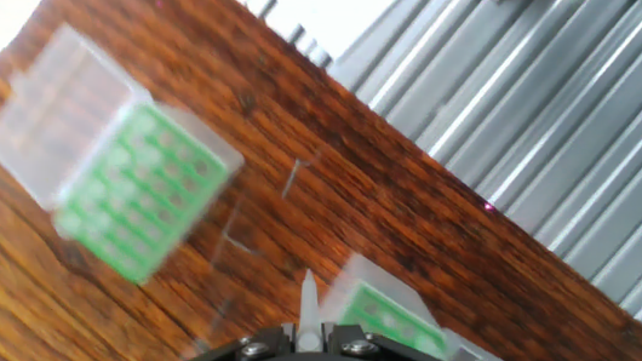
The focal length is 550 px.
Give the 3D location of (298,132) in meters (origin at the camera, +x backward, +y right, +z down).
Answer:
(-0.572, -0.023, -0.050)

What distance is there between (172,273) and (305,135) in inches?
8.16

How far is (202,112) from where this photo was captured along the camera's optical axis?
1.873 feet

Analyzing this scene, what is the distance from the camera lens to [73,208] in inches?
17.53

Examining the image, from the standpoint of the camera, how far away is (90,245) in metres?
0.449

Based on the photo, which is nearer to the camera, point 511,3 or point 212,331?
point 511,3

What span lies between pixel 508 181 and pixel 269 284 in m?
0.275

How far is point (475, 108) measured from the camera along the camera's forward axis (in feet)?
1.863

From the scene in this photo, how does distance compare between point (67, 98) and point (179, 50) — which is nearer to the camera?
point (67, 98)

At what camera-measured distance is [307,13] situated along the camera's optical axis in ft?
1.831

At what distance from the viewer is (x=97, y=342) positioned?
1.967 feet

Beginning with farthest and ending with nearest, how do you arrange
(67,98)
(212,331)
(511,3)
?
(212,331), (511,3), (67,98)

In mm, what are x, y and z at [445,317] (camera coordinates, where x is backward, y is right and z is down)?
(-589, 133, 148)

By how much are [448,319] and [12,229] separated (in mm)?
478

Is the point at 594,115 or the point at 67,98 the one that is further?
the point at 594,115

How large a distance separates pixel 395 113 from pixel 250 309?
0.262 metres

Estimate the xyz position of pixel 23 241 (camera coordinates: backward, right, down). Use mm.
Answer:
(-590, -320, 66)

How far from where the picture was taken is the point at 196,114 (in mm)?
571

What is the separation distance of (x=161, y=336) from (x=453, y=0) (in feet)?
1.540

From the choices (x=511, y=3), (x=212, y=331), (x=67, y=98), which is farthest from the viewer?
(x=212, y=331)

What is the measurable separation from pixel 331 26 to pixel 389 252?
0.244m

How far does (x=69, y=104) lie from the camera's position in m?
0.526

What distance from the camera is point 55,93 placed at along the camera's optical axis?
0.506m
